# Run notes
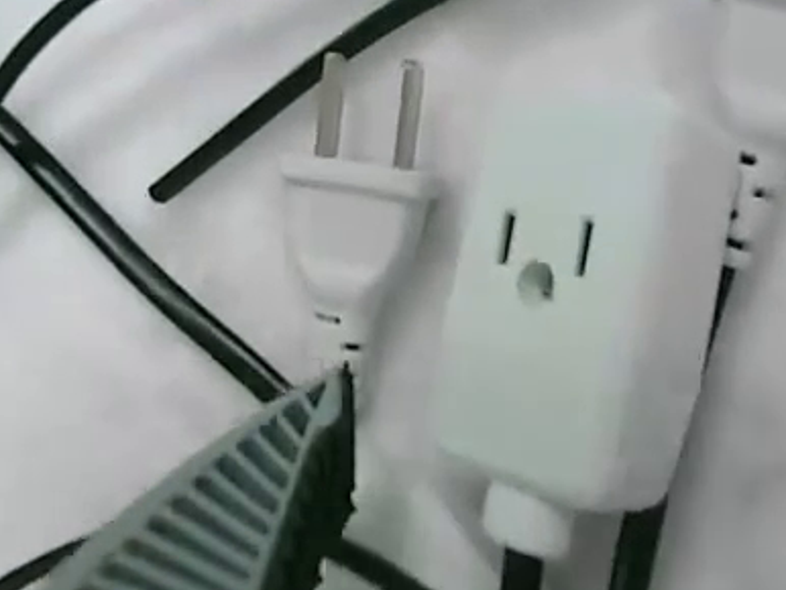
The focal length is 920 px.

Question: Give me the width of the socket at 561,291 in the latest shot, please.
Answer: My estimate is 0.032 m.

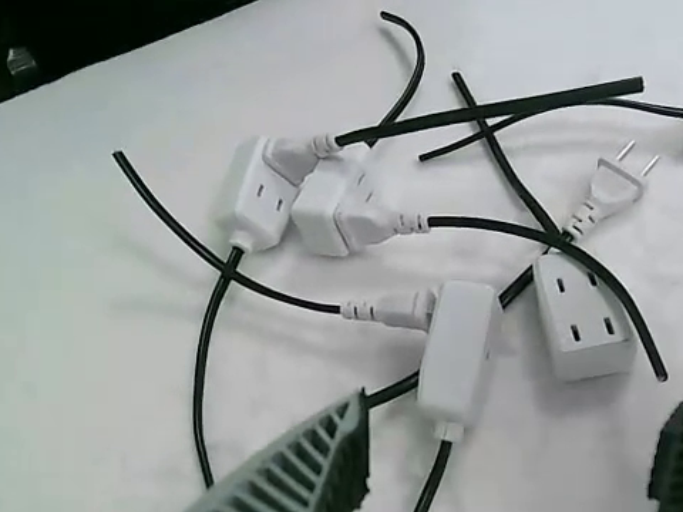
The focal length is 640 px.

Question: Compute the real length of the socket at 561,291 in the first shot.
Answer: I'd say 0.058 m.

